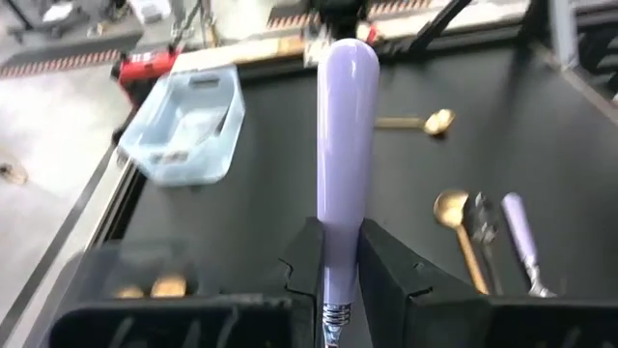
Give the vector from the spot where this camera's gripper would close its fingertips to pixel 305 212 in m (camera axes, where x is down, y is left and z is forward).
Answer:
(0.026, 0.018, 0.293)

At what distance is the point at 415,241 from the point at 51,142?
2.541 metres

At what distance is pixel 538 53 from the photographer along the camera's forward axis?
0.549 metres

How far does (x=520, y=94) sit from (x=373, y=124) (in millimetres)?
521

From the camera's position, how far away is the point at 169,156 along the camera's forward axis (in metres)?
0.422

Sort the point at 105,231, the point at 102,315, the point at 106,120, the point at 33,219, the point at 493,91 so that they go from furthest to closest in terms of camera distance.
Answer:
the point at 106,120
the point at 33,219
the point at 493,91
the point at 105,231
the point at 102,315

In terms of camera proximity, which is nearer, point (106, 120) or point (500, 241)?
point (500, 241)

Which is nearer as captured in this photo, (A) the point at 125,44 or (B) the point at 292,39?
(B) the point at 292,39

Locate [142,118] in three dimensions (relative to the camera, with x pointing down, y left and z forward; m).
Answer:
(-0.089, 0.259, 0.475)

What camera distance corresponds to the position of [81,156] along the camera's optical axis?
6.296 ft

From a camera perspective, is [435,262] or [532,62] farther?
[532,62]

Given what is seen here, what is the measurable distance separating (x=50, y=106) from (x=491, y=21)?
297.3cm

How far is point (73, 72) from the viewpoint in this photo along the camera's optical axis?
2.719 meters

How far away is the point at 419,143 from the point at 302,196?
18.5 centimetres

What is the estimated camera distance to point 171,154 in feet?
1.374

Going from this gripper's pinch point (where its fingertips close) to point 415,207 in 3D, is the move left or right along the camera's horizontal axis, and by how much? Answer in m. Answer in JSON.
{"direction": "right", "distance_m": 0.117}

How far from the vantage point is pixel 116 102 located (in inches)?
89.69

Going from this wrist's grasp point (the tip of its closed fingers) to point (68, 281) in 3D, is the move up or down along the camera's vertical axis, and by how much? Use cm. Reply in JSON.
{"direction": "down", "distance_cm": 8.2}

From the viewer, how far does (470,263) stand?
32.5 centimetres

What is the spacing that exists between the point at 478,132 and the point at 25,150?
2.669m

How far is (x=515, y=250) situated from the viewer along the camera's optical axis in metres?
0.327

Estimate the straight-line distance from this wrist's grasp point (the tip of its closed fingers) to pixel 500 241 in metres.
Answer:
0.303

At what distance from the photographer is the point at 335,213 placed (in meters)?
0.091

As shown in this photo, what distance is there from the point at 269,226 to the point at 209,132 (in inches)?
9.10

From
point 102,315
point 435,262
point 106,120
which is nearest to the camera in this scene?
point 102,315

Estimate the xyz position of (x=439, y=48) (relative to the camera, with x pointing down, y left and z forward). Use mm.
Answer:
(-245, -246, 596)

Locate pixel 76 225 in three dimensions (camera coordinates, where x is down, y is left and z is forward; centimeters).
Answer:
(24.4, 117.6, 154.7)
